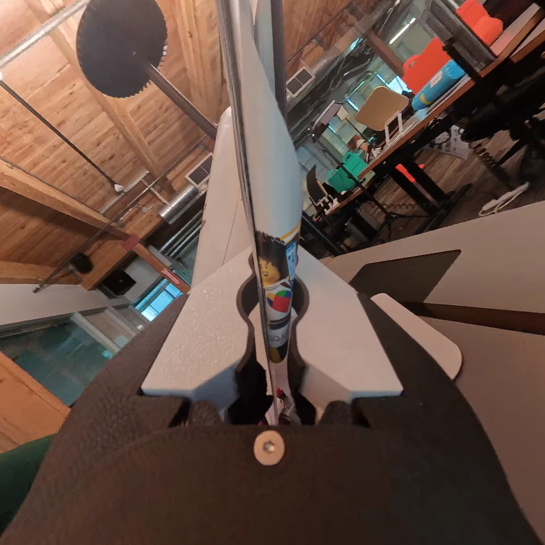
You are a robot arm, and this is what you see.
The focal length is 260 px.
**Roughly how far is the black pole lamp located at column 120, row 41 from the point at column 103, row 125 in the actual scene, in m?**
2.89 metres.

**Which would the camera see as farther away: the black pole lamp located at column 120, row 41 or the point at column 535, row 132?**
The point at column 535, row 132.

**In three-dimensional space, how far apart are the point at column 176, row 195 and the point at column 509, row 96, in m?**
4.57 metres.

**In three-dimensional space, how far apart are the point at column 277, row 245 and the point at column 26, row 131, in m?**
3.76 metres.

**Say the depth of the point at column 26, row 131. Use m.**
2.57 metres.

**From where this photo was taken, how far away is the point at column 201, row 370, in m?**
0.07 metres.

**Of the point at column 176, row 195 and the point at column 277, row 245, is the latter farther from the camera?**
No.

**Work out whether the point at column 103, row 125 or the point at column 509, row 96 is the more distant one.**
The point at column 103, row 125.

